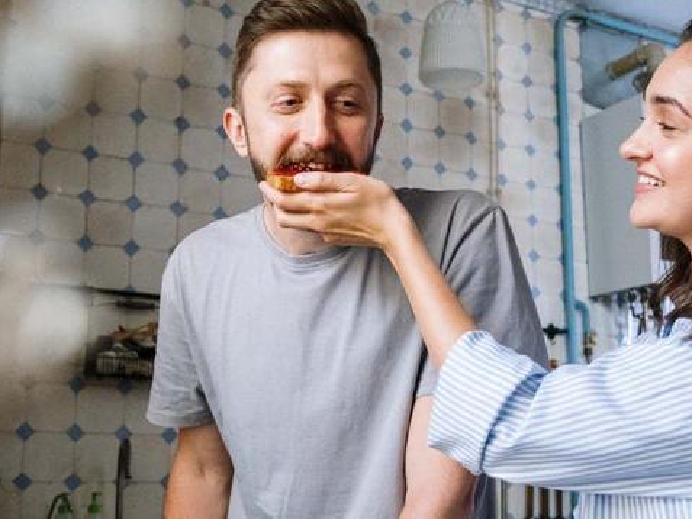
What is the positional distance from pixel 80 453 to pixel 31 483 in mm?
191

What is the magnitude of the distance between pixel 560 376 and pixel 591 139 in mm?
3810

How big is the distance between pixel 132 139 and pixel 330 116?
2.42 m

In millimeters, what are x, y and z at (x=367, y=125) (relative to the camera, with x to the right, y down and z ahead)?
(31, -192, 1378)

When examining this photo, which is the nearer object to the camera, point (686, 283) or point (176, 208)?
point (686, 283)

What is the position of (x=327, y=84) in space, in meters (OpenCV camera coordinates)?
(-0.03, -0.24, 1.34)

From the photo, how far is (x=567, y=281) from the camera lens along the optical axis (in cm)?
449

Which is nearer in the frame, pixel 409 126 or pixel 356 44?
pixel 356 44

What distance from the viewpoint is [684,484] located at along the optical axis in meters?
0.96

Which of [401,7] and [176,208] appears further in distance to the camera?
[401,7]

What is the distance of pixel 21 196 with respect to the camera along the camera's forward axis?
11.1ft

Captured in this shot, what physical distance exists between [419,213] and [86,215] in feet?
7.76

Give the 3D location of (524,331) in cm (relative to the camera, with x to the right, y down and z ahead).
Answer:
(24, 10, 129)

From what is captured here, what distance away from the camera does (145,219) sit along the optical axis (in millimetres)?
3590

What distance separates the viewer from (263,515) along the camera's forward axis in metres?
1.30

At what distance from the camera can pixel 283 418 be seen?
1302 millimetres

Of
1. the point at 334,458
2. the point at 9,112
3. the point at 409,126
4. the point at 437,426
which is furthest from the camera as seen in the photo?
the point at 409,126

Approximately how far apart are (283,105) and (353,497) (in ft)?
1.82

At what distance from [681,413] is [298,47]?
74 cm

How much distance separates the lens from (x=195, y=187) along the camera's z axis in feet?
12.2

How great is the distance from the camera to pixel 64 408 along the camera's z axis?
3.31 m

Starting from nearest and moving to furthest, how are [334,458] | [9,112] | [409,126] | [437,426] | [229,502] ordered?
[437,426] < [334,458] < [229,502] < [9,112] < [409,126]

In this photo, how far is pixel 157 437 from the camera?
3.46 m
